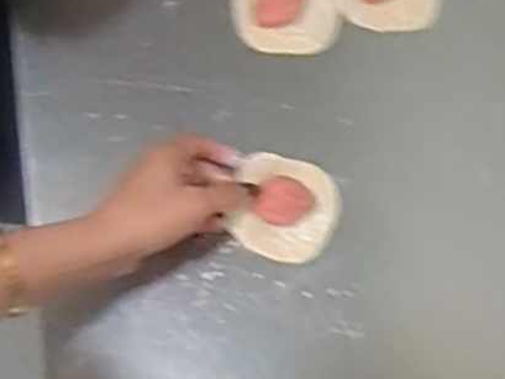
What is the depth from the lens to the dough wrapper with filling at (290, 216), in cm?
56.2
